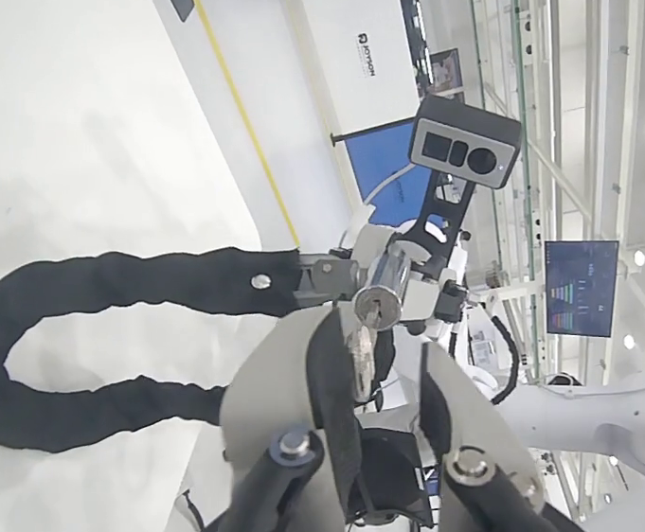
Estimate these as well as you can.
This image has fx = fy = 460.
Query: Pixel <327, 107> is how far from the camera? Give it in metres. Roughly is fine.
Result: 4.55
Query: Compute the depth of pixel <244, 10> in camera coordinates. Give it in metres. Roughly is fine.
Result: 3.34
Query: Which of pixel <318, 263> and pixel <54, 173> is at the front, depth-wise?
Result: pixel <318, 263>
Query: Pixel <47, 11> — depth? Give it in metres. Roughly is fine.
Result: 0.39
